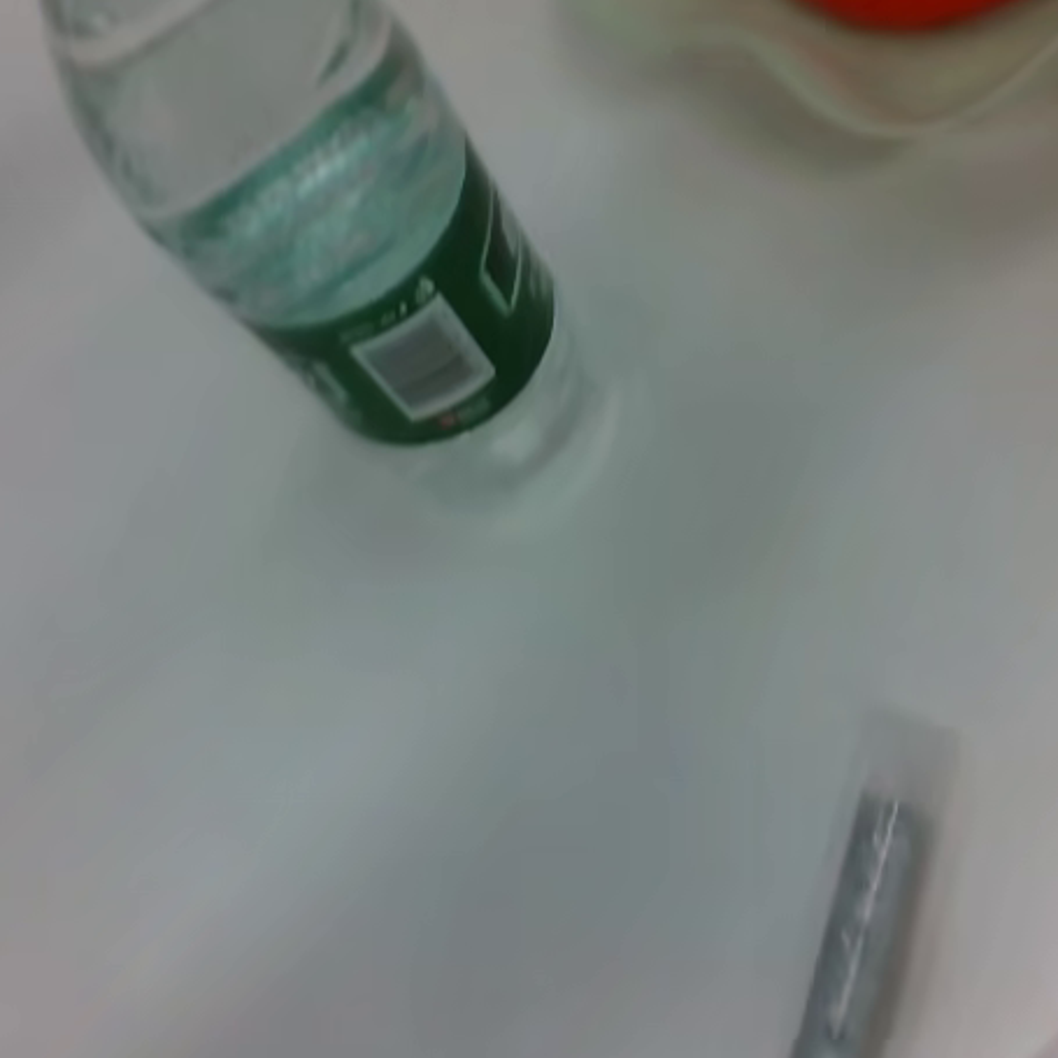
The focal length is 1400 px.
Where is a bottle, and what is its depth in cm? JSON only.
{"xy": [280, 138], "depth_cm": 23.4}
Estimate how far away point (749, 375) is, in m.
0.324
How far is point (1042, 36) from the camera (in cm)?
32.9
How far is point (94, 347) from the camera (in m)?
0.395
